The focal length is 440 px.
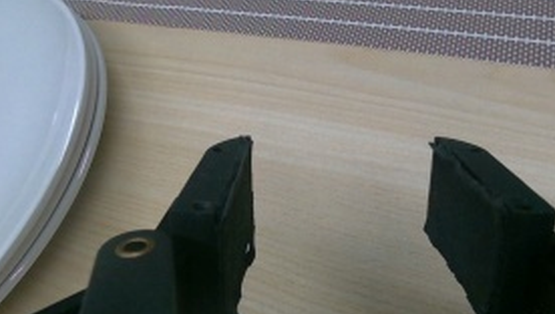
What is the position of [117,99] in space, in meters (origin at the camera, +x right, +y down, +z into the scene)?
(-0.071, -0.026, 0.199)

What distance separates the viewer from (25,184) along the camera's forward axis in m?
0.18

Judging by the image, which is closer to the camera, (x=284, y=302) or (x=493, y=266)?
(x=493, y=266)

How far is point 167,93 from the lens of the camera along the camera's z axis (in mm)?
194

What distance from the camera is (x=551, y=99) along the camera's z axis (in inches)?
5.90

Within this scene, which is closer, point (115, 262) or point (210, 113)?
point (115, 262)

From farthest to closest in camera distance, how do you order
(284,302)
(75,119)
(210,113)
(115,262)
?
(210,113), (75,119), (284,302), (115,262)

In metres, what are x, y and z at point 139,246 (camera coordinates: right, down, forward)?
(-0.022, 0.014, 0.071)

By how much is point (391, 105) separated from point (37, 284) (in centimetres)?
14.5

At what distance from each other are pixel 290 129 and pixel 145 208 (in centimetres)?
6.2

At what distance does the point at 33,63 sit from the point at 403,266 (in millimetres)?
185

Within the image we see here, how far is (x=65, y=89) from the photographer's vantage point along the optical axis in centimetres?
17.1

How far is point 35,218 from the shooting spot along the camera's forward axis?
0.15m

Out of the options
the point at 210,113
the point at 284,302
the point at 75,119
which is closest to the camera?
the point at 284,302

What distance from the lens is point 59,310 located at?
6.7 centimetres

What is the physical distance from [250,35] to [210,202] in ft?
0.46

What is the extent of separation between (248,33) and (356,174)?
0.291ft

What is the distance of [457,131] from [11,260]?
154 millimetres

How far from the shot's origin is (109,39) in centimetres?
22.1

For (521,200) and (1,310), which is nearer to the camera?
(521,200)

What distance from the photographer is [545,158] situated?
141 mm

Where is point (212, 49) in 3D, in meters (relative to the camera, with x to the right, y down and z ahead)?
(-0.030, -0.050, 0.201)

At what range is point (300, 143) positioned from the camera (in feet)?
0.54
